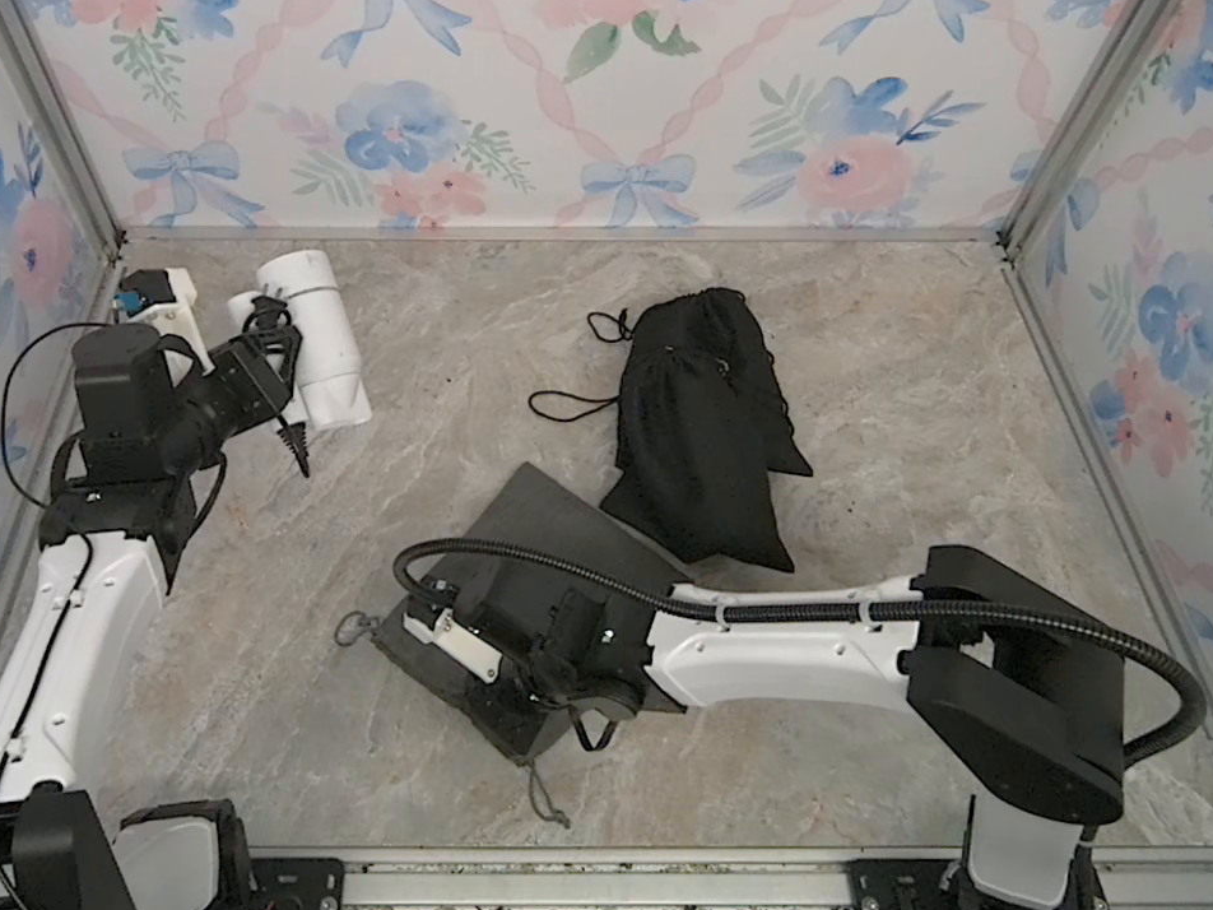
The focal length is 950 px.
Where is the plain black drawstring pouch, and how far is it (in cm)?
(730, 337), 102.6 cm
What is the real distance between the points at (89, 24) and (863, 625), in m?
0.955
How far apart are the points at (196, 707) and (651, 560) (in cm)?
44.7
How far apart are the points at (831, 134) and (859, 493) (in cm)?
43.6
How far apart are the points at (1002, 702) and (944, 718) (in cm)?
3.1
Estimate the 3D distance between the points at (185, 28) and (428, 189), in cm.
33.7
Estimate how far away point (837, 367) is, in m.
1.106
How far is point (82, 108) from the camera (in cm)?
111.1
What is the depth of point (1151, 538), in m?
1.017
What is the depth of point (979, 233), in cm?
126.4
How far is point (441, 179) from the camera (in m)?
1.198
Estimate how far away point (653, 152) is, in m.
1.171
